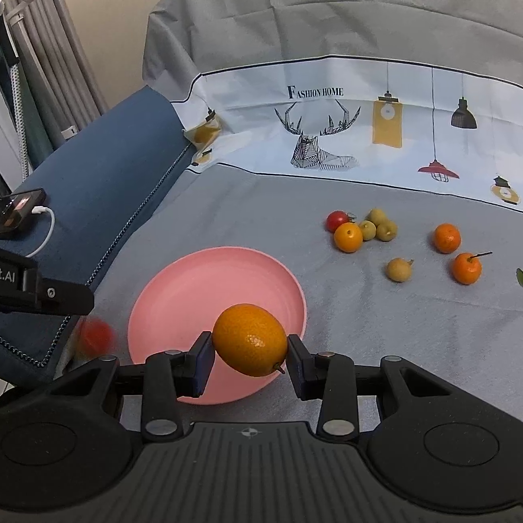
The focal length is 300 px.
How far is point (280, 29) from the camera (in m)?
0.45
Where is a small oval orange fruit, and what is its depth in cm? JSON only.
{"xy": [348, 237], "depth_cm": 36.1}
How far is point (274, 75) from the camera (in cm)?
52.0
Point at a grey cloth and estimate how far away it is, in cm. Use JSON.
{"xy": [500, 340], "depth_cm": 24.3}
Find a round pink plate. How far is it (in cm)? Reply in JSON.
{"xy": [180, 304], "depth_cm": 35.3}
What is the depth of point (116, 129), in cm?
44.4
